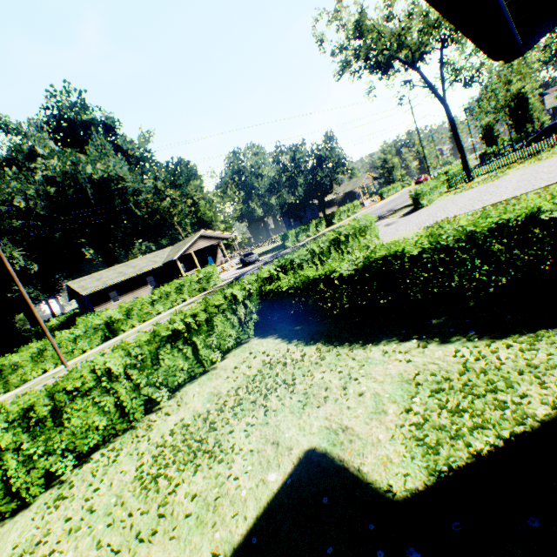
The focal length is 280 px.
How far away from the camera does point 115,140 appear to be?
5653 cm

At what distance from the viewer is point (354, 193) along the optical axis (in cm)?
6919

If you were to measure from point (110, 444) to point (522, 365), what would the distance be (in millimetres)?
8884

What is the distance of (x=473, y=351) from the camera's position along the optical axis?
4.74 m

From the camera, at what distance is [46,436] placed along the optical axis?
6148mm

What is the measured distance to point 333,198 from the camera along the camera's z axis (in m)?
62.7

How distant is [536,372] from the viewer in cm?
374

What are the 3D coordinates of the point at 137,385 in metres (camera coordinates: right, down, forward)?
(-3.89, 2.95, 7.70)

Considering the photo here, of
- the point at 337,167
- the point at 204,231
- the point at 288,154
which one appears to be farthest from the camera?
the point at 288,154

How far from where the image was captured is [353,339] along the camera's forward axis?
281 inches

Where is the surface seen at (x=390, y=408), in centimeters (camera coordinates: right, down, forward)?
(177, 206, 441)

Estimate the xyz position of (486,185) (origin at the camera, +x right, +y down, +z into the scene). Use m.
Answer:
(15.09, -6.71, 20.16)

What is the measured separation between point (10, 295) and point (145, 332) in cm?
4369

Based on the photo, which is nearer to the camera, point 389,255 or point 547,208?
point 547,208

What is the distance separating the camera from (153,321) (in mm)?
22297

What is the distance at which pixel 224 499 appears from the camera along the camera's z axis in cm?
421

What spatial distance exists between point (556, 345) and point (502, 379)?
3.25ft

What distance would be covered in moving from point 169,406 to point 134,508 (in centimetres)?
308

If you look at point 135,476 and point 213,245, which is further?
point 213,245

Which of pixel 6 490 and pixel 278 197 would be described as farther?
pixel 278 197

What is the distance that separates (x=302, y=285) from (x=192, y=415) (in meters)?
4.90

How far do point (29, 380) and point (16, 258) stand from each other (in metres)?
28.7

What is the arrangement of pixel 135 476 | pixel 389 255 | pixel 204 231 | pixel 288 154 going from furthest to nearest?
1. pixel 288 154
2. pixel 204 231
3. pixel 389 255
4. pixel 135 476
